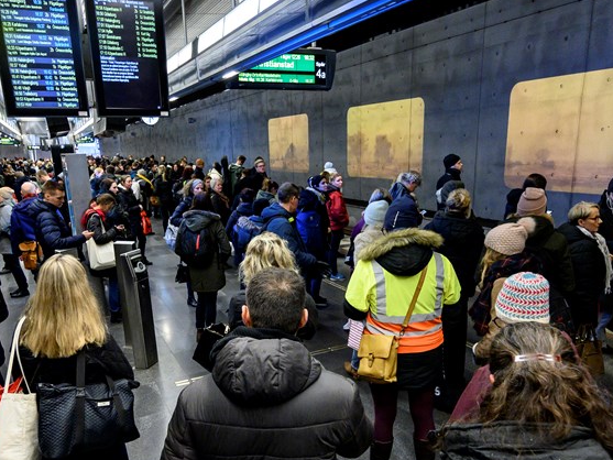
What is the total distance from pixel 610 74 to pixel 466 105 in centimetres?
215

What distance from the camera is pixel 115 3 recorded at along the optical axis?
17.3 feet

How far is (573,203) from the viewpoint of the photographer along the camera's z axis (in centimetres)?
611

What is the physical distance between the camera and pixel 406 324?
8.46ft

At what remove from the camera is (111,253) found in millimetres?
5121

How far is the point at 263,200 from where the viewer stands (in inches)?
231

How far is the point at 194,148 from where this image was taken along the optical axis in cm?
1977

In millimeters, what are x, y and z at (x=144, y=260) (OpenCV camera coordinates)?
(-1701, 331, 4642)

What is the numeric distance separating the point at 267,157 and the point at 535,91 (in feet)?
28.4

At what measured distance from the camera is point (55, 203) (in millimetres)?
5469

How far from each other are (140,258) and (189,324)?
58.9 inches

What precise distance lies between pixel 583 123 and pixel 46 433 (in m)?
6.59

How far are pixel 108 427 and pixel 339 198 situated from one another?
19.7ft

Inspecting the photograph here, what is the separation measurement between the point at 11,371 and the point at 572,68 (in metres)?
6.85

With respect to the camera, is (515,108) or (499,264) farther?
(515,108)

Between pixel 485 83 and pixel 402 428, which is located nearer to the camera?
pixel 402 428

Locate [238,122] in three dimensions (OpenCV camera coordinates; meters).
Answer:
(-2.36, -3.60, 15.51)

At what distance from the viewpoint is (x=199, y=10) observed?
9.48 metres

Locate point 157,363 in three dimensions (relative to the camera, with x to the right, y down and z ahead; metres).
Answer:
(-1.57, 1.42, 4.60)

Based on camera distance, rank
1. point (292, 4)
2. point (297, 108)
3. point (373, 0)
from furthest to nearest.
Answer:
point (297, 108)
point (292, 4)
point (373, 0)

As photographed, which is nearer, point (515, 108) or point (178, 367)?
point (178, 367)

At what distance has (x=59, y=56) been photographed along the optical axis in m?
5.13

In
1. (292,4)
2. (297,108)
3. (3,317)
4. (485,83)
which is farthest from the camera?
(297,108)
